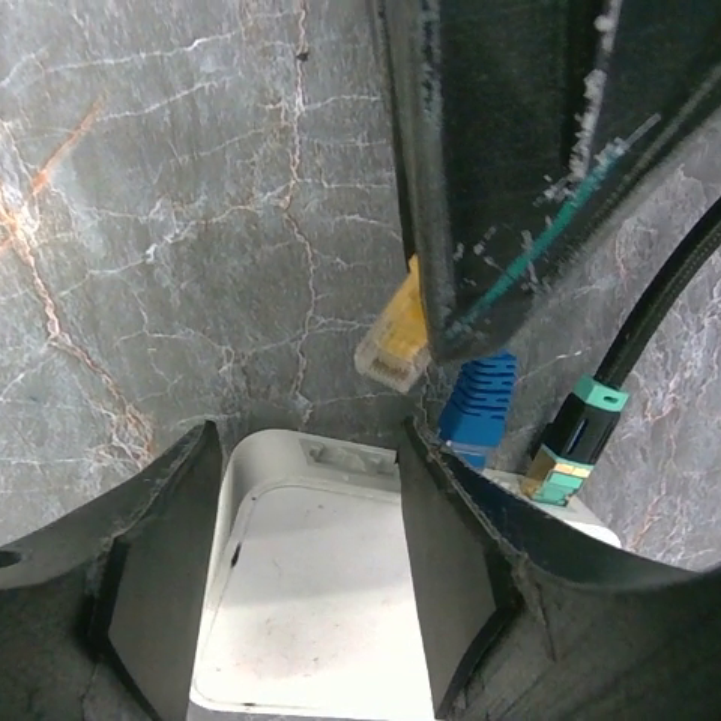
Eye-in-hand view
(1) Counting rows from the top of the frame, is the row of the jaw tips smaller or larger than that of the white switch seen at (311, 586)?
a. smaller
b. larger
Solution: a
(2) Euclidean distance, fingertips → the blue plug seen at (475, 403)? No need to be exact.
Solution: 4 cm
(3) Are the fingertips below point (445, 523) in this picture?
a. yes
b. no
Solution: b
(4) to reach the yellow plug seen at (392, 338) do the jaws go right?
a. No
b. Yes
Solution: b
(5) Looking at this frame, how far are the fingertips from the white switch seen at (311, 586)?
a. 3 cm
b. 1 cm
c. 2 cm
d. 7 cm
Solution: a
